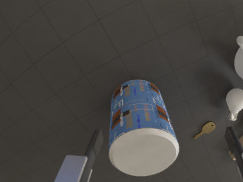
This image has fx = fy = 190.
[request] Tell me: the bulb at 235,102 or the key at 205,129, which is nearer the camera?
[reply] The bulb
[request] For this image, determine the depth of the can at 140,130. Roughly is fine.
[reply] Around 168mm
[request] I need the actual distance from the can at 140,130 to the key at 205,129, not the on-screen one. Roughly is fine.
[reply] Around 191mm
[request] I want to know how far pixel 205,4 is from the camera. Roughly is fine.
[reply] Around 207mm
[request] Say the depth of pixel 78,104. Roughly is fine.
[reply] Around 281mm
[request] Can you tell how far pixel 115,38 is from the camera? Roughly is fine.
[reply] Around 234mm
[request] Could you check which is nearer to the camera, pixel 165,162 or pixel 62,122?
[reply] Pixel 165,162
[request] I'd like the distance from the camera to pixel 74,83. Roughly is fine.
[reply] Around 264mm
